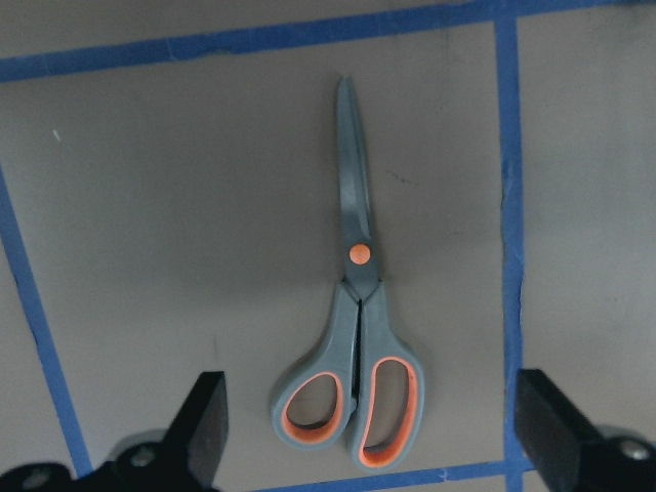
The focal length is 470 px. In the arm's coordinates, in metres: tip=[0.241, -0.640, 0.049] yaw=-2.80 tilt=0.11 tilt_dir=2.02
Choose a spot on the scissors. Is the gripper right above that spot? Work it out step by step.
Scissors: pixel (361, 338)
Where the gripper would land: (355, 340)
Gap right in the image ≈ 0.002 m
Gap up in the image ≈ 0.000 m
Image right, in the arm's axes = (cos(yaw), sin(yaw)) = (cos(-2.80), sin(-2.80)) = (-0.942, -0.335)
Image up, in the arm's axes = (-sin(yaw), cos(yaw)) = (0.335, -0.942)
Move = gap right · image right + gap up · image up = 0.002 · (-0.942, -0.335) + 0.000 · (0.335, -0.942) = (-0.002, -0.001) m
Target = tip + move = (0.241, -0.640) + (-0.002, -0.001) = (0.239, -0.641) m
Distance to move = √((-0.002)² + (-0.001)²) = 0.002 m
Lined up (within 0.02 m)? 0.002 < 0.02, so yes
